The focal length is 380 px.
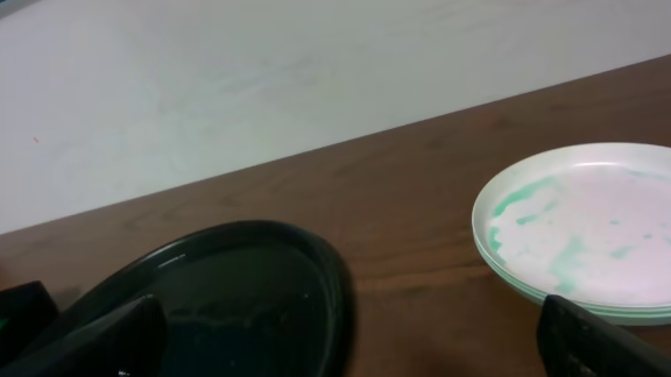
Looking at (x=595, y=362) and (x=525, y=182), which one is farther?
(x=525, y=182)

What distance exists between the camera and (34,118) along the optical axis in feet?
2.19

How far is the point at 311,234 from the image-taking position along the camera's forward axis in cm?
41.9

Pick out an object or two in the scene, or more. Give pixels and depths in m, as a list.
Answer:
- top plate (605, 232): 0.282 m

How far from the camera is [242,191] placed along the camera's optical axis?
605mm

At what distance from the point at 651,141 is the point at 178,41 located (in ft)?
1.99

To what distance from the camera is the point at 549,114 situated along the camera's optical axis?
18.89 inches

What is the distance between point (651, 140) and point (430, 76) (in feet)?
0.92

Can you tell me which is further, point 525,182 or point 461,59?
point 461,59

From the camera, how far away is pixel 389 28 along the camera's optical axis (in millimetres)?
515

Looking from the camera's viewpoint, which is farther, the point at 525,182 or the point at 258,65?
the point at 258,65

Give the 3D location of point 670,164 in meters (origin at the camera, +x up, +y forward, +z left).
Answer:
(0.019, 0.299, -0.274)

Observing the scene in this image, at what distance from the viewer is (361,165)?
1.770 ft

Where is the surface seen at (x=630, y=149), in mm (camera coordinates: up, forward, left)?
(34, 323, -260)

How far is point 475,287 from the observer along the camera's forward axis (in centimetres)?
29.5

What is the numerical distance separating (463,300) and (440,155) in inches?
9.43

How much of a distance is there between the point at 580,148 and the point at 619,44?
27.4 cm

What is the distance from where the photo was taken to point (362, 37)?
526 mm
